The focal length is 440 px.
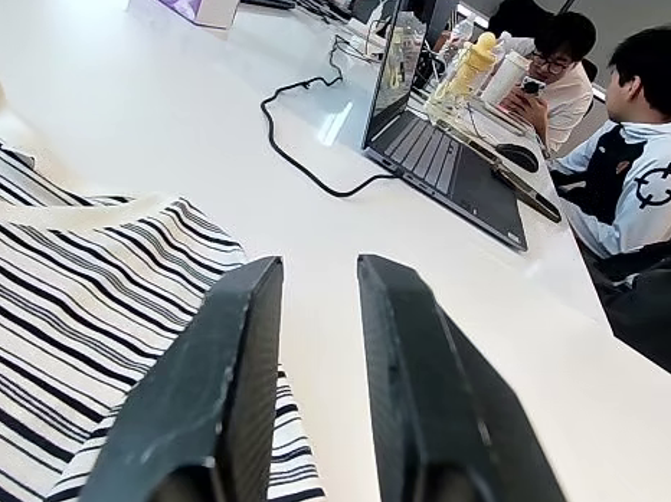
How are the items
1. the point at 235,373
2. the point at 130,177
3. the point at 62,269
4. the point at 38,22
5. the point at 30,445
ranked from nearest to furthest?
the point at 235,373 → the point at 30,445 → the point at 62,269 → the point at 130,177 → the point at 38,22

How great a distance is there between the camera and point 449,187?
1.950 feet

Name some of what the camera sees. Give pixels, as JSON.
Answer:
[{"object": "black cable", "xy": [298, 164]}, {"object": "laptop", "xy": [444, 144]}]

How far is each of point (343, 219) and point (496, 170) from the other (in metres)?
0.504

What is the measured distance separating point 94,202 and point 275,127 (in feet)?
0.861

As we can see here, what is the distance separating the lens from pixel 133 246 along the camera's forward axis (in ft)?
0.797

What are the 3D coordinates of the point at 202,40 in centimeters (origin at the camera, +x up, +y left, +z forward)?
(28.7, 18.2, 58.6)

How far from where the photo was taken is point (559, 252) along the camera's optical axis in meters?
0.648

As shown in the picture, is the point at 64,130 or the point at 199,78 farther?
the point at 199,78

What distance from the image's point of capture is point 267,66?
63.5 centimetres

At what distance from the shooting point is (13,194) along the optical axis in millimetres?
232

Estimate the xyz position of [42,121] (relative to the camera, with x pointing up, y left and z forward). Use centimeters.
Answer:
(9.0, 20.4, 29.9)

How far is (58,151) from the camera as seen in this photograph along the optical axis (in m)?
0.283

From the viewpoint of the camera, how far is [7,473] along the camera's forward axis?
0.147 meters

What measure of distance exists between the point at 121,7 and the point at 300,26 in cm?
51.3

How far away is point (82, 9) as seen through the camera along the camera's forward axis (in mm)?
474

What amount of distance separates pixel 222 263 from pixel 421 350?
0.218m

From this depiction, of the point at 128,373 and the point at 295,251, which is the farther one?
the point at 295,251
